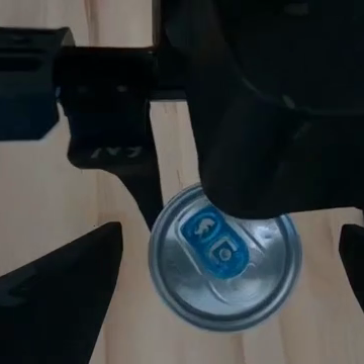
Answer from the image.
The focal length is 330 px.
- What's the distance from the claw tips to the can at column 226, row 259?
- 0.3 inches
